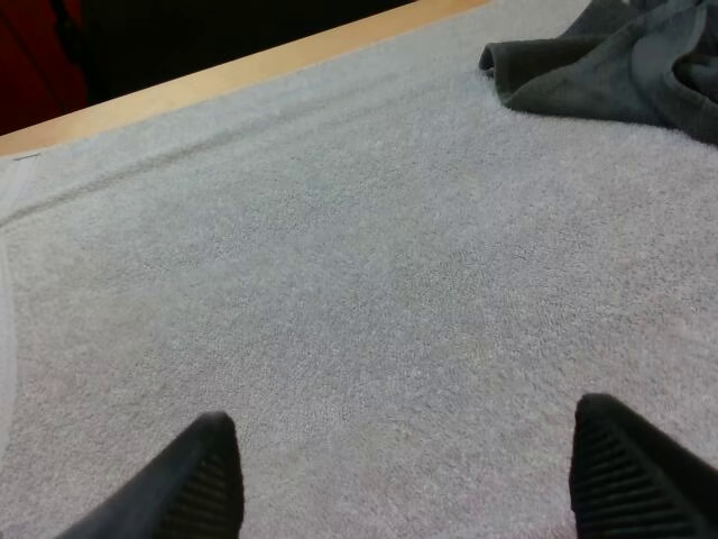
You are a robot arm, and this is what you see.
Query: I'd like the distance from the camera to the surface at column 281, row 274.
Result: 32.7 centimetres
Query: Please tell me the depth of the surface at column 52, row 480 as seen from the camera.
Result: 26.8 centimetres
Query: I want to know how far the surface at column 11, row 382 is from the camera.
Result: 31.4 centimetres
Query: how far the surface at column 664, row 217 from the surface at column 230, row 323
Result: 19.7 centimetres
